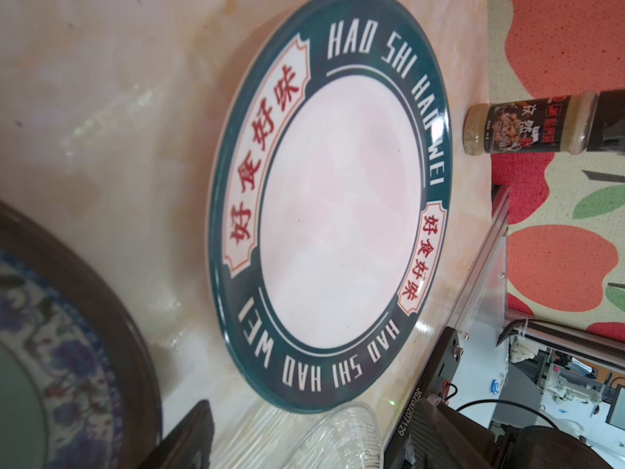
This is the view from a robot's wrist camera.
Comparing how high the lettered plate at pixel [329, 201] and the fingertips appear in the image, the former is higher.
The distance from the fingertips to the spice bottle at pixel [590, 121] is 10 inches.
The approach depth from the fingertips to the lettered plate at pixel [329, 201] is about 3 inches.
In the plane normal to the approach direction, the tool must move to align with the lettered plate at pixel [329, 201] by 0 inches right and 2 inches up.
